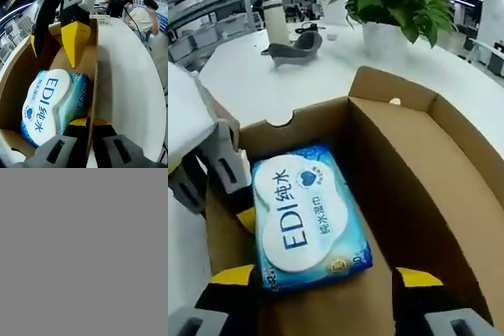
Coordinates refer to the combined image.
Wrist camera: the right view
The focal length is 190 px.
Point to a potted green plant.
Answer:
[391, 5]

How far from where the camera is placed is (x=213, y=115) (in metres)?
0.108

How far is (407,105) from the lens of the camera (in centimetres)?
24.2

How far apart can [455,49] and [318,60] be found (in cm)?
464.8

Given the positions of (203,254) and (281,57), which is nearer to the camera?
(203,254)

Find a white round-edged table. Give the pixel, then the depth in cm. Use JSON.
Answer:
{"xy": [287, 72], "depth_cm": 45.7}

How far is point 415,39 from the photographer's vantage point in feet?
1.356

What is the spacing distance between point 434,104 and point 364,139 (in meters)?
0.159

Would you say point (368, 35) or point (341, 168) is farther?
point (368, 35)

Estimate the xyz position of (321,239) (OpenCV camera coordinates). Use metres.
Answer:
(-0.011, 0.053, 0.134)

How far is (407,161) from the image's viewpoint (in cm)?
14.0

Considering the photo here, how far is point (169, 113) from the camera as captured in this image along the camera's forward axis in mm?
65

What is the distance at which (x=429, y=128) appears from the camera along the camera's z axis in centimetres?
21.8

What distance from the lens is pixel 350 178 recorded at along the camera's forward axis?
234 millimetres

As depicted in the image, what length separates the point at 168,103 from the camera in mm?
65

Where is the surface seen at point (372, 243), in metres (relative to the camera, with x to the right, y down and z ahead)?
(0.040, 0.078, 0.186)

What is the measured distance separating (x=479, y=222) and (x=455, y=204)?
0.036 metres

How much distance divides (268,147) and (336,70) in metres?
0.354

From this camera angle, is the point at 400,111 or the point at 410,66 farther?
the point at 410,66
